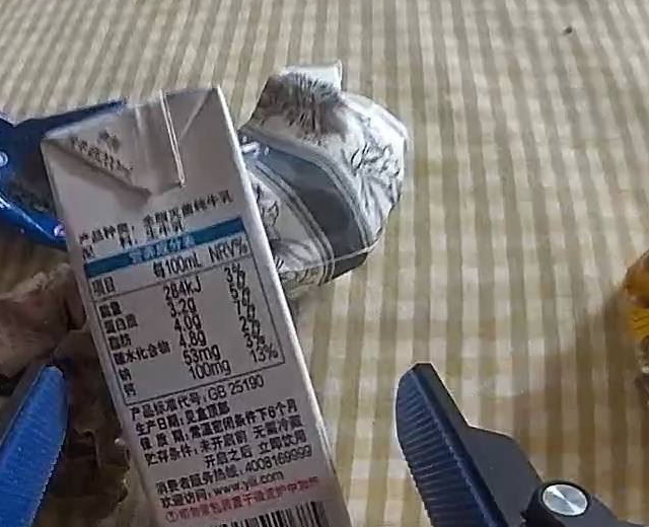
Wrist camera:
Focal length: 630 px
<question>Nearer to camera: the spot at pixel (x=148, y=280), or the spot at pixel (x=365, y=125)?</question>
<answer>the spot at pixel (x=148, y=280)</answer>
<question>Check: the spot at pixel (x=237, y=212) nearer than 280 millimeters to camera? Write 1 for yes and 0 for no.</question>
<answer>1</answer>
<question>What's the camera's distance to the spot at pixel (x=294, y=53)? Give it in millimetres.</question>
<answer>254 millimeters</answer>
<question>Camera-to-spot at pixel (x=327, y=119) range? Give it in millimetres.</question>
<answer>179 millimeters</answer>
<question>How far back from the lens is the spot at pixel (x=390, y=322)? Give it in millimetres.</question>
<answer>193 millimeters</answer>
